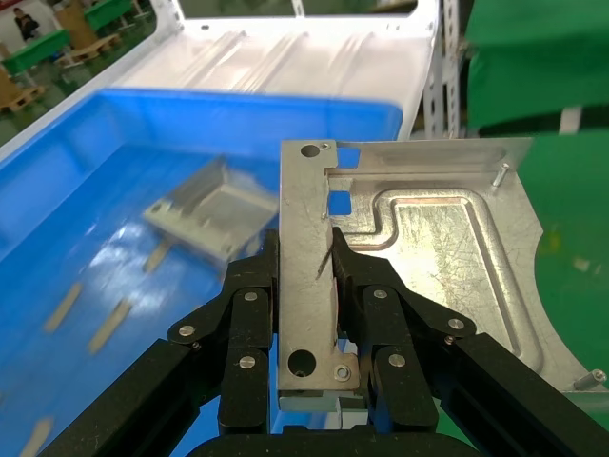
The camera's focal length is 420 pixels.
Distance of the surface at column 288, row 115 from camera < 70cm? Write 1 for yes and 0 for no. 1
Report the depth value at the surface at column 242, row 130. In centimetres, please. 42.9cm
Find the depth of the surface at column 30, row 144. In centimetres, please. 38.5cm
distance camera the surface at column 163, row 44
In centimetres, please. 85.2cm
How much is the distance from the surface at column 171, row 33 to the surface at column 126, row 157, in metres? 0.489m
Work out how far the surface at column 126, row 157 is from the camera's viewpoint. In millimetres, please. 472mm
